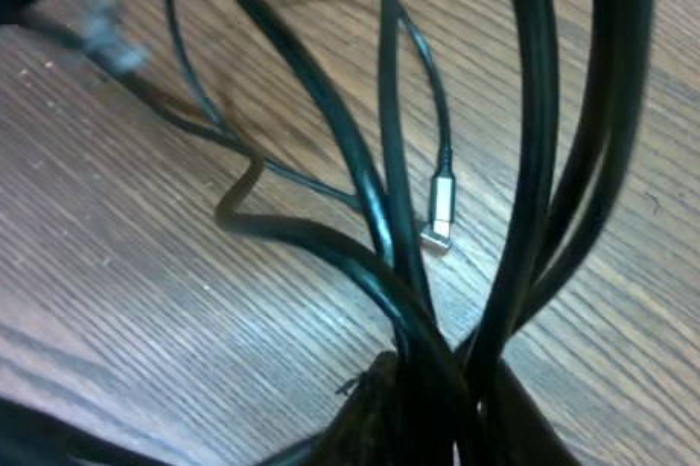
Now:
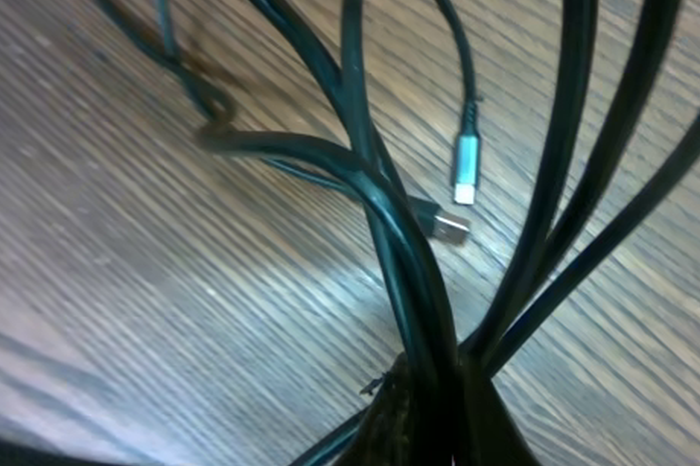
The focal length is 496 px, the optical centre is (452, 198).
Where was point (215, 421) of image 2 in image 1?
[212, 402]
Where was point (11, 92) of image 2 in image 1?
[19, 111]
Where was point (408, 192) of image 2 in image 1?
hidden
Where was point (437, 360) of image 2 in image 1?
on the gripper
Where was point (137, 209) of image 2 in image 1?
[138, 214]
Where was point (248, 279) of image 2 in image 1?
[240, 275]
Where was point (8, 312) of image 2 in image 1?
[19, 310]
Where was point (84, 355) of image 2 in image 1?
[90, 347]
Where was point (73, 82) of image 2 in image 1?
[77, 102]
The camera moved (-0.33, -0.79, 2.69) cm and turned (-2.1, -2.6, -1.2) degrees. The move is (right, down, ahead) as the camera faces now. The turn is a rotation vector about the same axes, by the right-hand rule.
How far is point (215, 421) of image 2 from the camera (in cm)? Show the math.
Same point in image 1: (212, 402)
Lens distortion: small
Without the rotation = (212, 402) rotated by (2.1, 2.6, 1.2) degrees = (238, 373)
Parallax in y = 373 - 421 = -48 px
Pixels from centre = 373 - 198 = 175 px
Depth = (focal length · move down - pixels from centre · move ahead) / parallax = (496 · (-0.79) - 175 · 2.69) / (-48) = (-391.84 - 470.75) / (-48) = -862.59 / (-48) = 18.0 cm
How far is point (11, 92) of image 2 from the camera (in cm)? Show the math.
Same point in image 1: (19, 111)
Lens distortion: small
Without the rotation = (19, 111) rotated by (2.1, 2.6, 1.2) degrees = (56, 87)
Parallax in x = 56 - 11 = 45 px
Pixels from centre = 56 - 452 = -396 px
Depth = (focal length · move right - pixels from centre · move ahead) / parallax = (496 · (-0.33) - (-396) · 2.69) / 45 = (-163.68 - (-1065.24)) / 45 = 901.56 / 45 = 20.0 cm
